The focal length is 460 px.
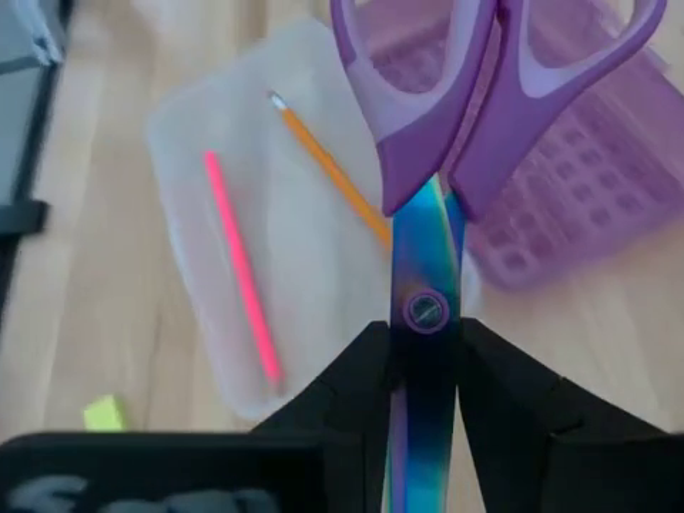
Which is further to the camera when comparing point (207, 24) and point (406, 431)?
point (207, 24)

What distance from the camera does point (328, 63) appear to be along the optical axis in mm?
300

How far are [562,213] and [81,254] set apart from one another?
29.8 cm

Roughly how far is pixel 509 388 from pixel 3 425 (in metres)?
0.316

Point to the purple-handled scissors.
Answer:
(489, 86)

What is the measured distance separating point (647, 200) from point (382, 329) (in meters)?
0.195

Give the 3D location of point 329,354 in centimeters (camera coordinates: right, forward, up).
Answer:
(-0.6, 24.3, -5.1)

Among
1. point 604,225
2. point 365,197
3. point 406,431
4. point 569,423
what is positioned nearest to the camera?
point 569,423

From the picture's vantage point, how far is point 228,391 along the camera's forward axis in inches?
9.83

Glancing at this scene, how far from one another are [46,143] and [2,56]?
5.02 inches

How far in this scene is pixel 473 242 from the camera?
0.239 m

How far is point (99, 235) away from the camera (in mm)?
316

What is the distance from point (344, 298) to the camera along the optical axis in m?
0.252

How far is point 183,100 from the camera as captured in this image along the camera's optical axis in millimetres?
306

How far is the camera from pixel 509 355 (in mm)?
82

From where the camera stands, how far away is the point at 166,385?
26.2 cm

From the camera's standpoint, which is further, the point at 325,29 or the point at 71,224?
the point at 71,224

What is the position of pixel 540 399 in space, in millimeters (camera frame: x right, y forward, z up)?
(29, 65, -21)
